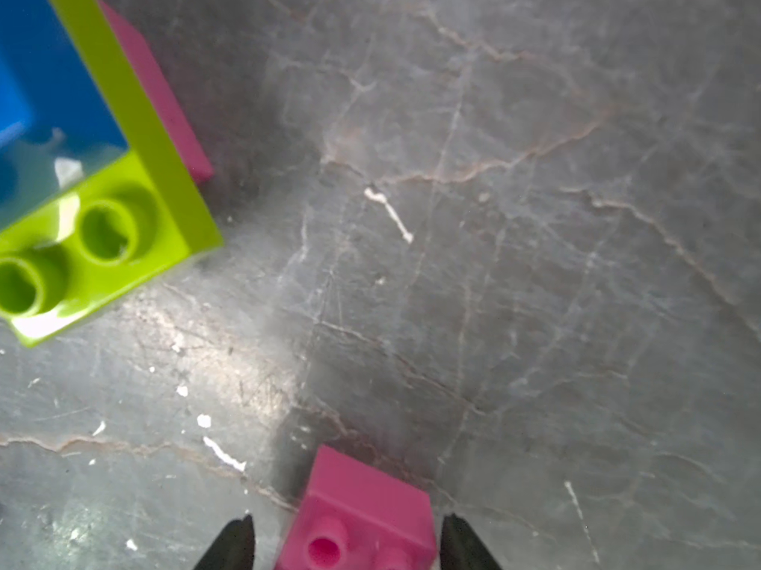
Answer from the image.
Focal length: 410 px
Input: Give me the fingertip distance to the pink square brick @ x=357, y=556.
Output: 0.008 m
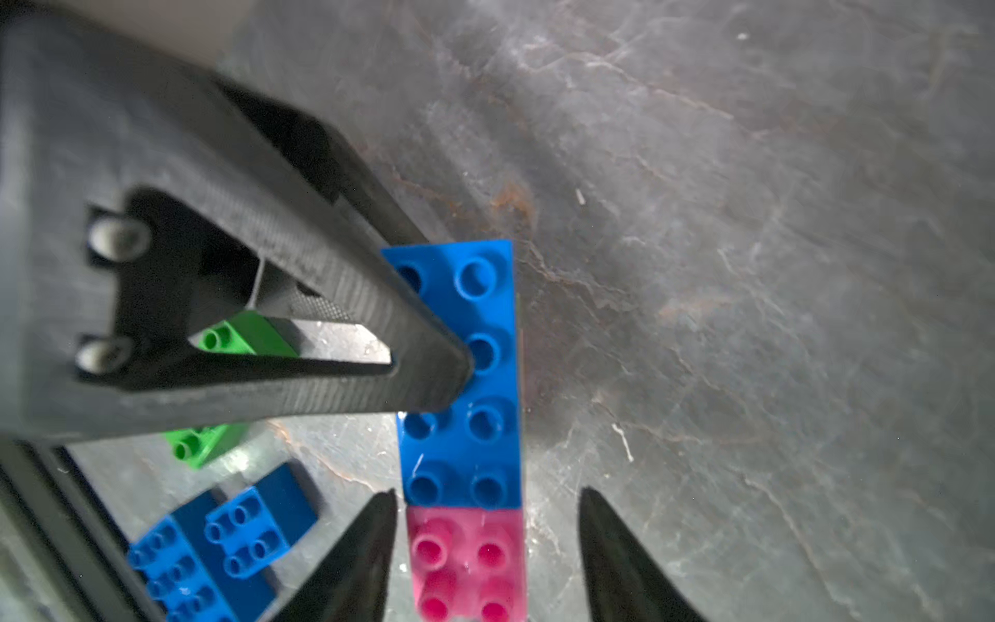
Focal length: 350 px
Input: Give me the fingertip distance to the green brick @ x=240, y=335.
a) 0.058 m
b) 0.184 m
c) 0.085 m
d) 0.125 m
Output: d
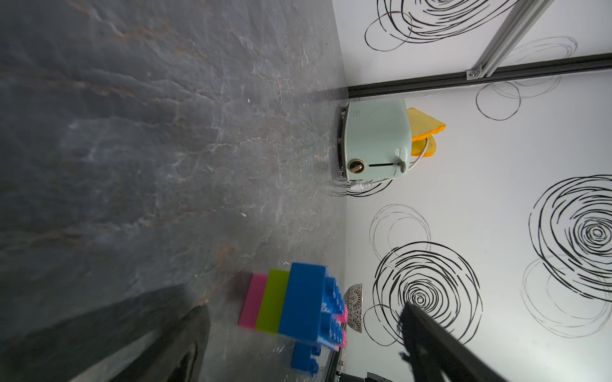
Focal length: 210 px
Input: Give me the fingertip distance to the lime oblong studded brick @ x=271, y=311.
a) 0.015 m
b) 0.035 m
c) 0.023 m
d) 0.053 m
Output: b
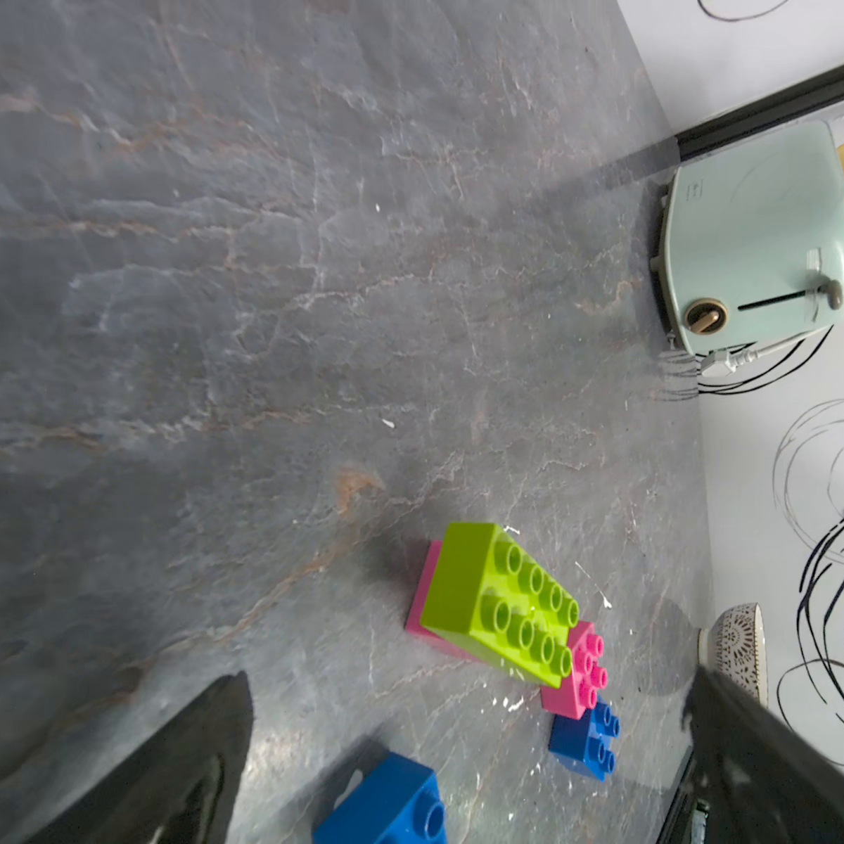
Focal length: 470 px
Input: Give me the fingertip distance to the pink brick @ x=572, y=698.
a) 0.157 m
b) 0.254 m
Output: a
